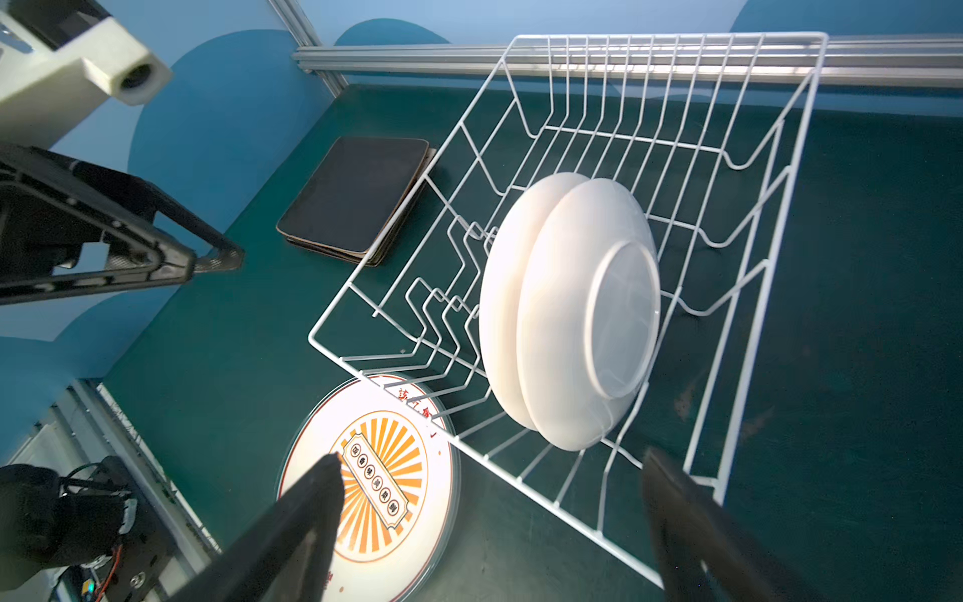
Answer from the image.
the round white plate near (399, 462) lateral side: left
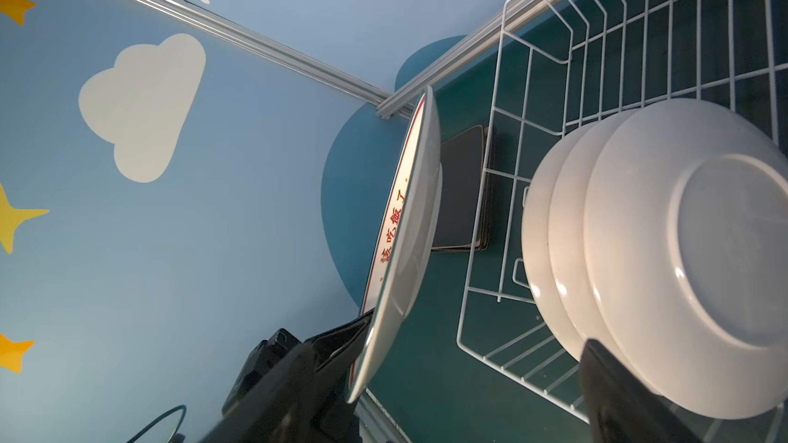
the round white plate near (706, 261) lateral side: right
